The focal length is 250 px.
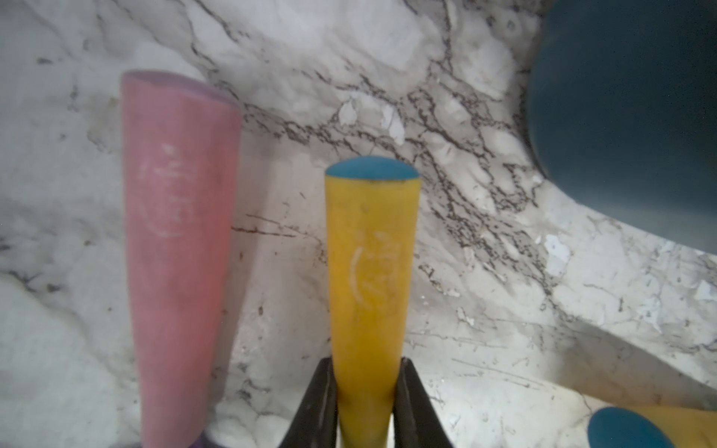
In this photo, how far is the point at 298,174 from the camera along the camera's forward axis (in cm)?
9.3

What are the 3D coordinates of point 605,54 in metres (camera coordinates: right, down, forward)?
(0.065, -0.043, 0.067)

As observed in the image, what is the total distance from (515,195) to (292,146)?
0.09 meters

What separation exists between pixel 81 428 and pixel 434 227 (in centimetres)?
14.5

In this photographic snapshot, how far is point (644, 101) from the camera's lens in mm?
59

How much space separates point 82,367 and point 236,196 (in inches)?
2.99

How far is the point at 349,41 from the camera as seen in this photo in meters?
0.09

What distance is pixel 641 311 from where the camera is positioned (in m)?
0.12

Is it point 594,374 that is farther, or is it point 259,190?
point 594,374

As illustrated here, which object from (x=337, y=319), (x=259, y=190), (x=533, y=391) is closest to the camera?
(x=337, y=319)

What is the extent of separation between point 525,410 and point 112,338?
0.17 meters

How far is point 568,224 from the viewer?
11.1 centimetres

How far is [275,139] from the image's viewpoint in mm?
91

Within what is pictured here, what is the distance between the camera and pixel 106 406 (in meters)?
0.09

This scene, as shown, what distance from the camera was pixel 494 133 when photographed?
4.06 inches

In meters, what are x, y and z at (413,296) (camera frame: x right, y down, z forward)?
(0.021, 0.026, 0.102)

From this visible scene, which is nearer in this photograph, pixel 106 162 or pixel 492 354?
pixel 106 162

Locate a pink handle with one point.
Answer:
(178, 232)
